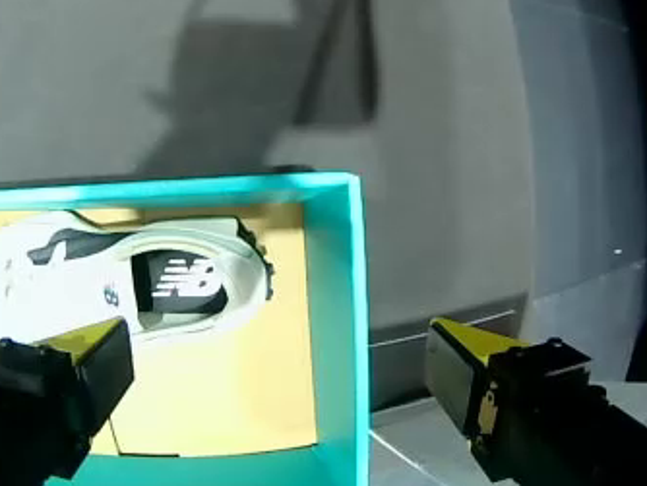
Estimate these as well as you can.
how far is point (55, 142) from point (229, 403) in real life
a: 66.0 cm
b: 30.2 cm
c: 13.8 cm
b
how far is point (320, 235) from point (628, 53) in real life
a: 97.9 cm
b: 212.0 cm
b
how far is point (620, 90) from point (80, 217) in real life
a: 44.6 cm
b: 125.5 cm
c: 210.6 cm
d: 74.8 cm
c
Work out whether point (620, 90) or point (320, 235) is the more distant one.
a: point (620, 90)
b: point (320, 235)
a
Point (628, 53) further away than point (80, 217)?
a: Yes
b: No
a
Point (299, 57) is how far from the camera?
a: 35.9 cm
b: 18.0 cm
c: 50.7 cm
d: 25.4 cm
a
